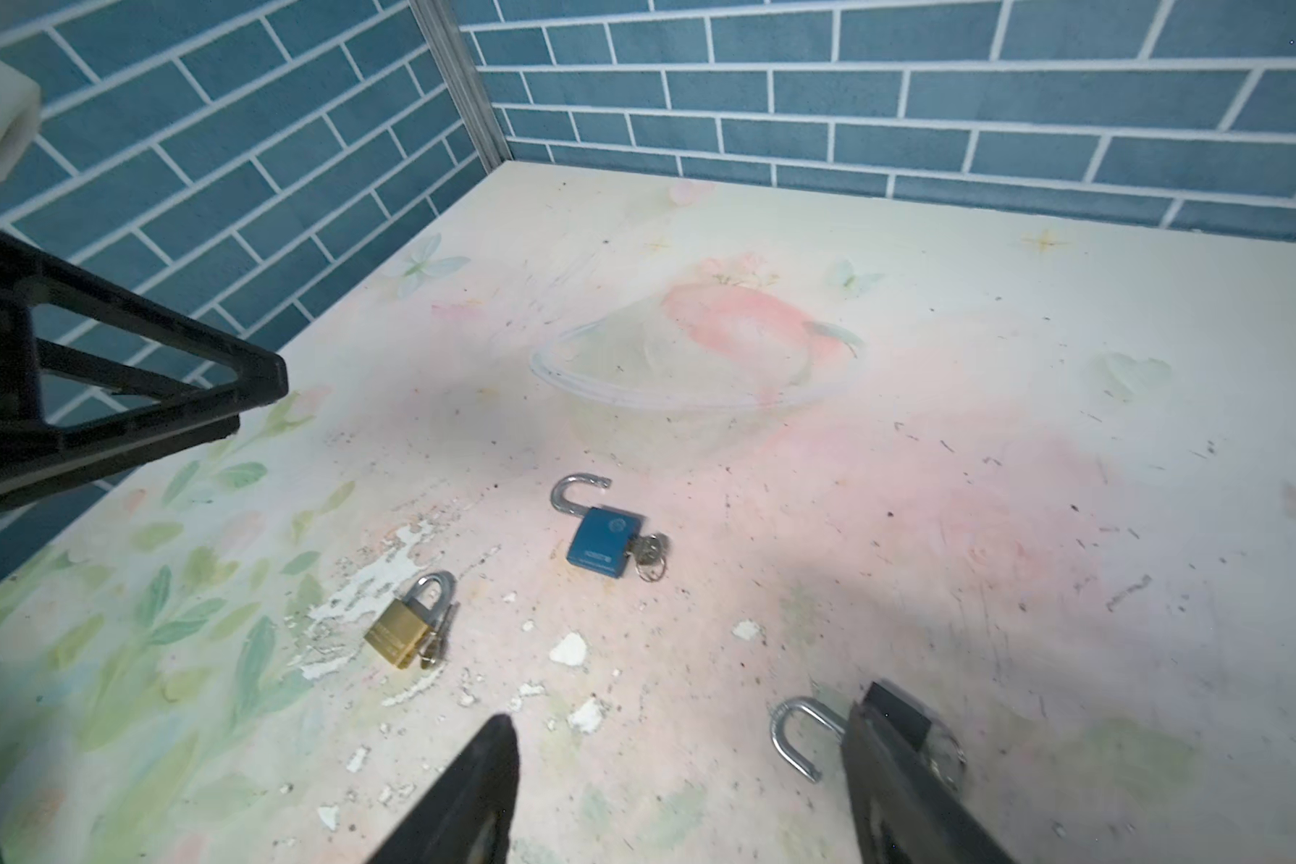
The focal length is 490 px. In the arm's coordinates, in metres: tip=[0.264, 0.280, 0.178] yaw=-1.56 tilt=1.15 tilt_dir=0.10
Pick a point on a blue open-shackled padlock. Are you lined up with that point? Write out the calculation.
Blue open-shackled padlock: pixel (602, 545)
Where the gripper would land, going straight down: (745, 813)
Error right in the image ≈ -0.072 m
Error up in the image ≈ 0.126 m
Image right, in the arm's axes = (cos(yaw), sin(yaw)) = (cos(-1.56), sin(-1.56)) = (0.011, -1.000)
Image up, in the arm's axes = (-sin(yaw), cos(yaw)) = (1.000, 0.011)
Move = error right × image right + error up × image up = -0.072 × (0.011, -1.000) + 0.126 × (1.000, 0.011) = (0.125, 0.073) m
Goal = tip + move = (0.264, 0.280) + (0.125, 0.073) = (0.389, 0.353) m
Length of the move = √(0.125² + 0.073²) = 0.145 m
Lined up (within 0.02 m)? 0.145 ≥ 0.02, so no
